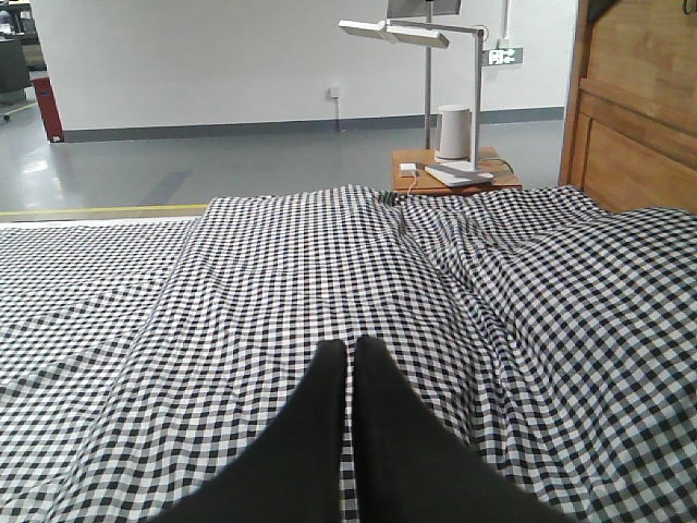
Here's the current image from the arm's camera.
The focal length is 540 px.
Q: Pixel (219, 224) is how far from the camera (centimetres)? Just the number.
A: 129.8
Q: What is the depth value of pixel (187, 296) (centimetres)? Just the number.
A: 95.8
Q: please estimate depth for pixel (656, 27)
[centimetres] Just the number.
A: 106.7
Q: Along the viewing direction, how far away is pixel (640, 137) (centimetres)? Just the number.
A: 111.0
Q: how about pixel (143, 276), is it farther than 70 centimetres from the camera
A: yep
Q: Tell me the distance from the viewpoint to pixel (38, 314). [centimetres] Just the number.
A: 108.0
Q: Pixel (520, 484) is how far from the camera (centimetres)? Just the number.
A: 61.0
